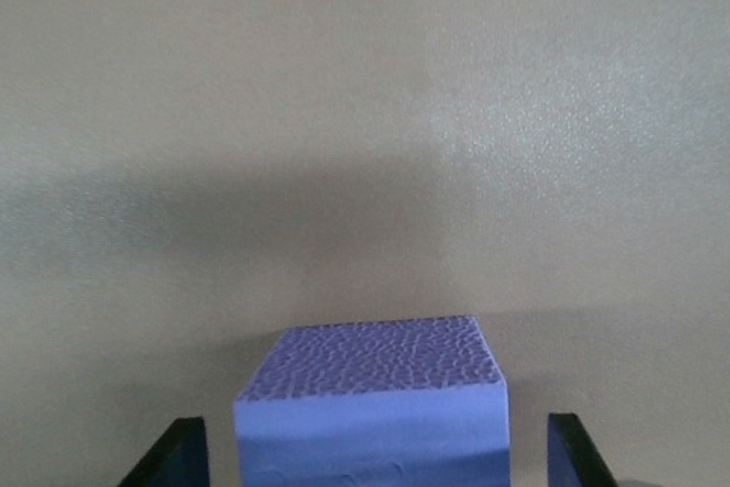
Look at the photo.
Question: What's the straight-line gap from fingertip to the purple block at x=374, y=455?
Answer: 3.3 centimeters.

